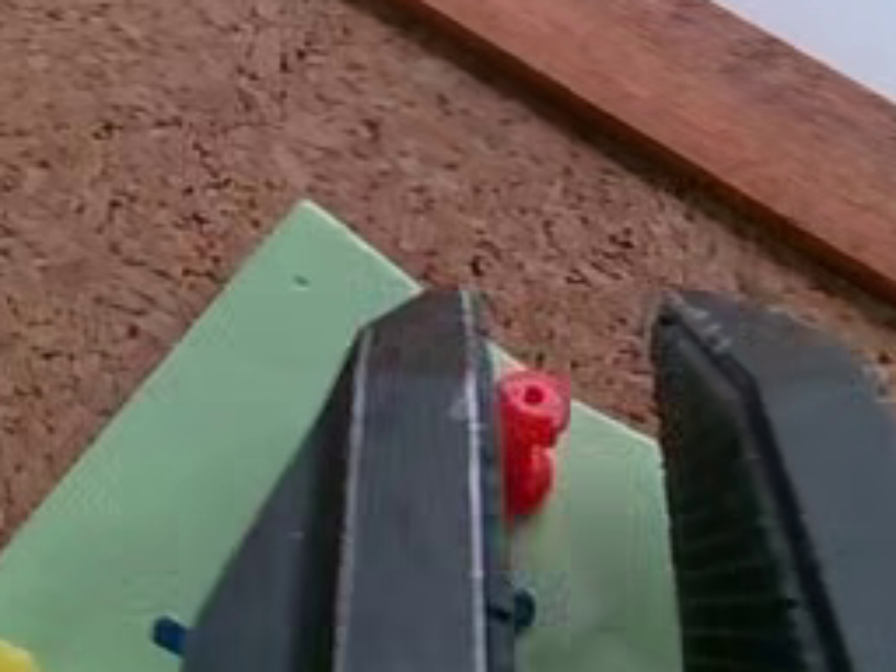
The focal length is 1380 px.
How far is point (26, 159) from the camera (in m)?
0.132
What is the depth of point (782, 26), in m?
0.148
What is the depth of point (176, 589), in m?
0.110
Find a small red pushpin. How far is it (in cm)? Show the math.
Pixel: (537, 407)
Endpoints: (533, 372), (533, 512)
Size in pixels = 512 - 372 = 140 px
Physical size ≈ 1.1 cm
Distance from the camera = focal length · physical size / size in pixels = 1380 · 1.1 / 140 = 10.8 cm
